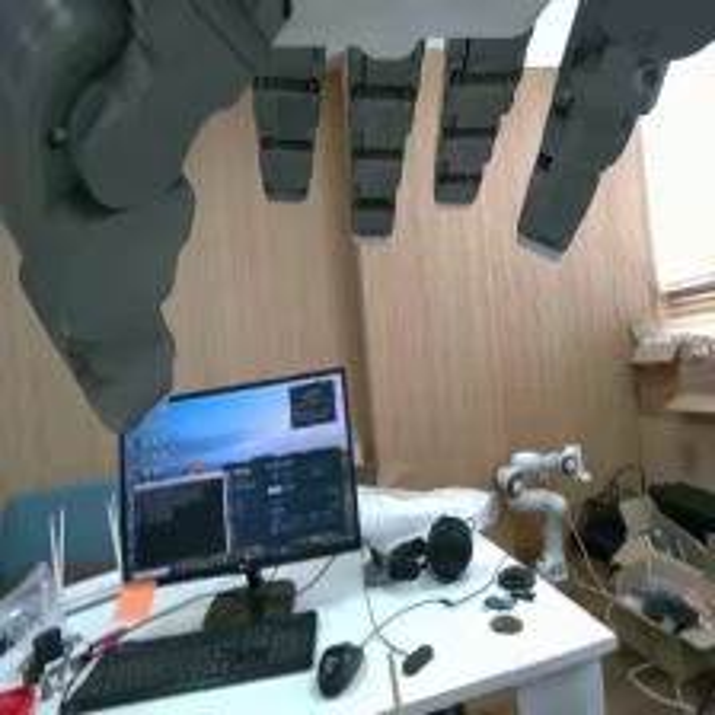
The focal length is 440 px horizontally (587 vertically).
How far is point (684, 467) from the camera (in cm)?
273.2
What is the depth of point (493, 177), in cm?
293.7
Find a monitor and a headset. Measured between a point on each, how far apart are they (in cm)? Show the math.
Monitor: pixel (244, 477), depth ≈ 101.6 cm
Headset: pixel (445, 553), depth ≈ 100.1 cm
Difference in the image plane ≈ 48.2 cm
Depth difference = 101.6 - 100.1 = 1.5 cm
Distance = √(difference in the image plane² + depth difference²) = √(48.2² + 1.5²) = 48.2 cm
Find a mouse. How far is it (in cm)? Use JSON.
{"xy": [339, 665], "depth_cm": 72.6}
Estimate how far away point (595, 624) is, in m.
0.781
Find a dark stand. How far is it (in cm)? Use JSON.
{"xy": [260, 598], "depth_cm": 101.1}
